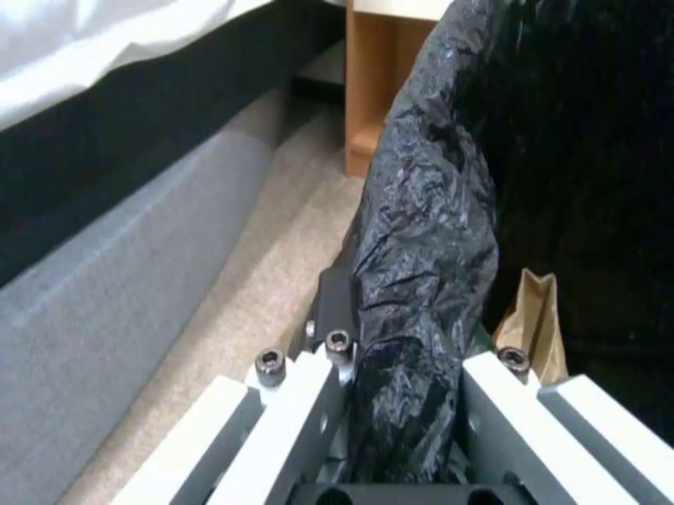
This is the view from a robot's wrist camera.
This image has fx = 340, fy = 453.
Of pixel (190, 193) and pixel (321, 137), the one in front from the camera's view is pixel (190, 193).
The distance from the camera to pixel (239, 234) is 68.1 cm.
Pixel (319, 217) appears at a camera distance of 73.4 cm.
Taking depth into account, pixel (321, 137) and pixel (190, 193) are 51.5 cm apart.
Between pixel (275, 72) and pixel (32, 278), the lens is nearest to pixel (32, 278).
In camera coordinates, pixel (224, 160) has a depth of 59.3 cm.
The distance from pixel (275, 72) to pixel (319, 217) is 23.1 cm.
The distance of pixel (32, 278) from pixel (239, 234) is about 35.7 cm.
